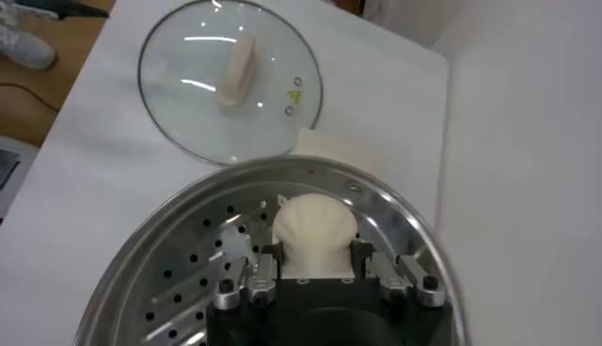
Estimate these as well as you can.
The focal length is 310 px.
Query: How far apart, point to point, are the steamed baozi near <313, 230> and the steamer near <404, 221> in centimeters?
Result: 9.3 centimetres.
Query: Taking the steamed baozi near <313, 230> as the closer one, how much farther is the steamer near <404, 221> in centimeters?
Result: 4.2 centimetres.
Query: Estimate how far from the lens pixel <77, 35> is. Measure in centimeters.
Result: 123.2 centimetres.
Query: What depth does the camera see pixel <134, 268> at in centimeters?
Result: 25.6 centimetres.
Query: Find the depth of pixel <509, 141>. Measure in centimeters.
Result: 46.2 centimetres.
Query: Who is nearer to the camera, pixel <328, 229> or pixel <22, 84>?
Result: Pixel <328, 229>.
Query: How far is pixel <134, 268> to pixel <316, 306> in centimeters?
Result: 18.6 centimetres.
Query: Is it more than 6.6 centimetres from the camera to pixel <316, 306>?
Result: Yes.
